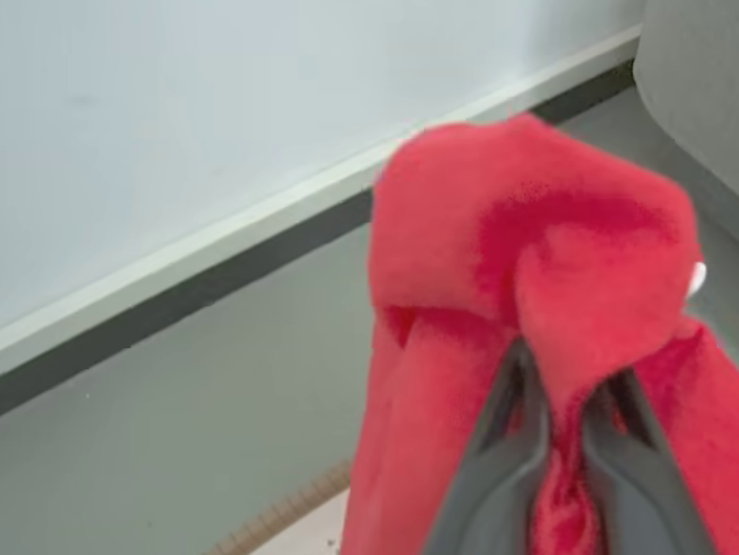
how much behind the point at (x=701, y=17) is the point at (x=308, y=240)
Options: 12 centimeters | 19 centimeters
19 centimeters
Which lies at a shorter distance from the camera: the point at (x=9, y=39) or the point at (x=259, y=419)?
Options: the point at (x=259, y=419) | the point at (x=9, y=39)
the point at (x=9, y=39)
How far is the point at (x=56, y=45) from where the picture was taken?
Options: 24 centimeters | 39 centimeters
39 centimeters
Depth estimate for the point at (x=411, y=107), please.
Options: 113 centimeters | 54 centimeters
54 centimeters
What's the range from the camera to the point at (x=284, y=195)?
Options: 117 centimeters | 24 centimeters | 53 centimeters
53 centimeters
